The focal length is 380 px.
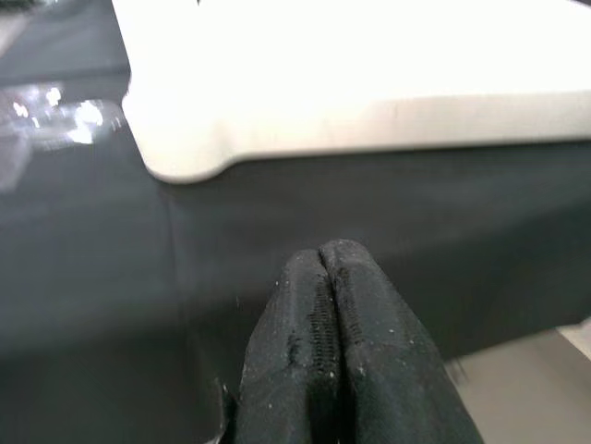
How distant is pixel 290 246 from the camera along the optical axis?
210mm

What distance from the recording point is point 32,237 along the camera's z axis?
0.669 ft

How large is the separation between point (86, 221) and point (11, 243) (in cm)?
3.7

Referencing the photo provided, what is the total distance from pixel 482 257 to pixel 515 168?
0.074 meters

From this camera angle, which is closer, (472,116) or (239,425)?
(239,425)

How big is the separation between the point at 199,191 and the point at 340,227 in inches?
3.62

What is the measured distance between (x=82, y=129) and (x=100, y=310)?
167 millimetres

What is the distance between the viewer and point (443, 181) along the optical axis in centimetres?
24.7

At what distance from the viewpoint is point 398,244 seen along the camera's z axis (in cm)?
21.5

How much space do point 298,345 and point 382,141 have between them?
211 millimetres

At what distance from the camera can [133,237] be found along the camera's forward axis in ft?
0.685

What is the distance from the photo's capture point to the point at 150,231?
0.697 ft

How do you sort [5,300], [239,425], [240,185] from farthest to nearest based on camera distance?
[240,185]
[5,300]
[239,425]

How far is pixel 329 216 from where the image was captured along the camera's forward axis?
22.4 centimetres

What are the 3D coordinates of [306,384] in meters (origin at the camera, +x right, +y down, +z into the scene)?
(0.001, 0.024, 0.056)

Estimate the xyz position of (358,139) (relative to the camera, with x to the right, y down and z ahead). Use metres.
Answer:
(0.039, -0.054, 0.247)

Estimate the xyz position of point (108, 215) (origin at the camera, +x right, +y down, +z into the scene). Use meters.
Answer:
(-0.111, -0.003, 0.219)

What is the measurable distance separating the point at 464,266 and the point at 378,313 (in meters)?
0.183

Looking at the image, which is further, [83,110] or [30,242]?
[83,110]

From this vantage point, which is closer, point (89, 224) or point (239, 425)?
point (239, 425)

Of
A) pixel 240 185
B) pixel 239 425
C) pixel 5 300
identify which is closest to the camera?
pixel 239 425

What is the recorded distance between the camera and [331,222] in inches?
8.71

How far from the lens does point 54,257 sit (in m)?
0.195
